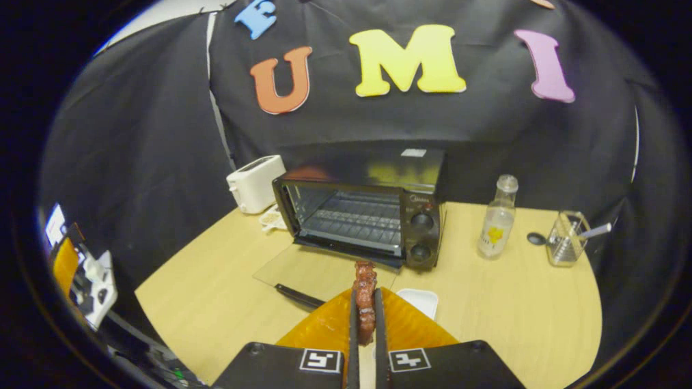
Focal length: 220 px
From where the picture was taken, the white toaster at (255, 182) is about 30.0 inches away.
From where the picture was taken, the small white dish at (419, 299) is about 12.1 inches away.
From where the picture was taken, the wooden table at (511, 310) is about 9.8 inches away.
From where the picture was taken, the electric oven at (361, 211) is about 24.0 inches away.
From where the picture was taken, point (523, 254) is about 14.0 inches away.
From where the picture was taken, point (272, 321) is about 13.5 inches away.
